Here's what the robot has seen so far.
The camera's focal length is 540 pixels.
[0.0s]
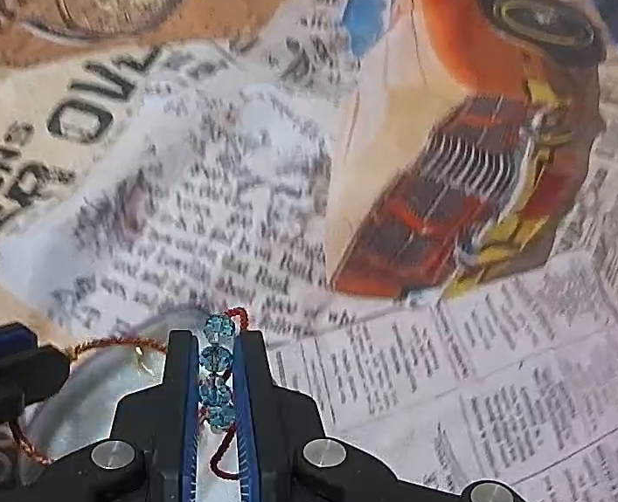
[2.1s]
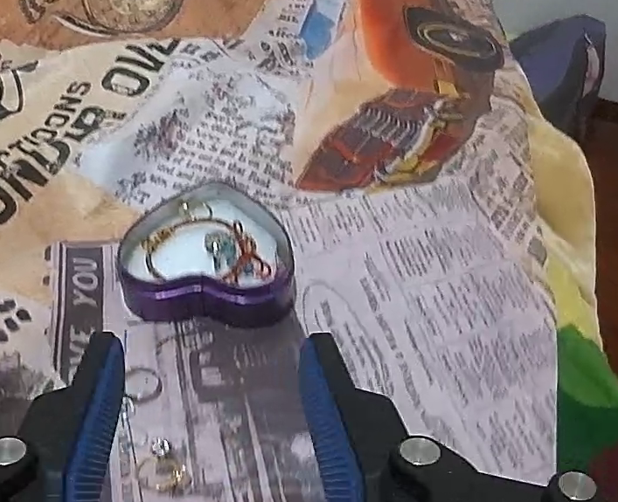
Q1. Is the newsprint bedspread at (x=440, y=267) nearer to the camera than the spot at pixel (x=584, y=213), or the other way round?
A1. the newsprint bedspread at (x=440, y=267)

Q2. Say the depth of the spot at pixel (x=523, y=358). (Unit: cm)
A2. about 30.5 cm

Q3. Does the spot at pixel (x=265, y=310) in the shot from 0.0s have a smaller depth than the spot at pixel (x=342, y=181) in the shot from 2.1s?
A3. yes

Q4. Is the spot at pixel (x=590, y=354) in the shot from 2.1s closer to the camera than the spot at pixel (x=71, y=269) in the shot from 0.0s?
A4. no

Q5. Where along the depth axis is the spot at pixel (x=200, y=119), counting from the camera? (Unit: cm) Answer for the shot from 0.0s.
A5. about 27.5 cm

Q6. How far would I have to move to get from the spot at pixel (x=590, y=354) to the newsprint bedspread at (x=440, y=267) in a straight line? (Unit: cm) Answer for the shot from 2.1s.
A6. about 11.9 cm

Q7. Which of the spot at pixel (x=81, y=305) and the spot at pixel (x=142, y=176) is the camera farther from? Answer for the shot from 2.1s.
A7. the spot at pixel (x=142, y=176)

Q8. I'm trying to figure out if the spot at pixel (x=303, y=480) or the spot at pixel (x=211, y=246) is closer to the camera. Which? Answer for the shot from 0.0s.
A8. the spot at pixel (x=303, y=480)

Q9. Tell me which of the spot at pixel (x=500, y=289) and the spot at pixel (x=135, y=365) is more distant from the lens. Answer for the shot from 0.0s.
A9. the spot at pixel (x=500, y=289)

